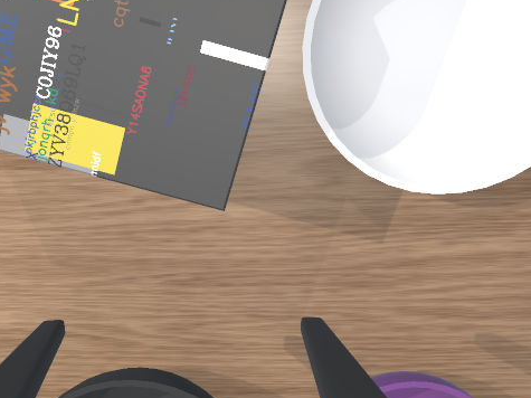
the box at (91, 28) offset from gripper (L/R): Left by 0.027 m.
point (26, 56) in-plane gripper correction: Left by 0.047 m, up by 0.082 m.
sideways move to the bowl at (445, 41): Right by 0.103 m.
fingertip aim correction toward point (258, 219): Right by 0.030 m, up by 0.006 m.
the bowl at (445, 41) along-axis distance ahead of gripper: 0.069 m.
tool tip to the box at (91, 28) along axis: 0.015 m.
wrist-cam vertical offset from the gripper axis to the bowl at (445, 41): Up by 0.085 m.
